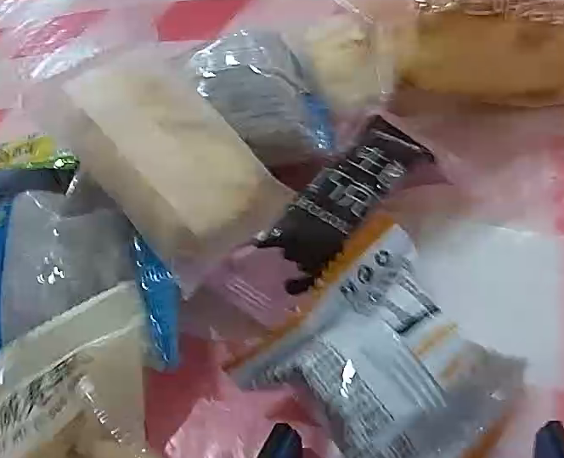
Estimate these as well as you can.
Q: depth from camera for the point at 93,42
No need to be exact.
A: 12 in.
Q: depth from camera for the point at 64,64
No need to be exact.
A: 12 in.
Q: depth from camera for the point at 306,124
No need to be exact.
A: 7 in.
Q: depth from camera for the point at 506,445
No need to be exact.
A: 4 in.
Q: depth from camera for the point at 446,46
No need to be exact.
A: 6 in.
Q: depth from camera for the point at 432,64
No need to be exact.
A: 6 in.
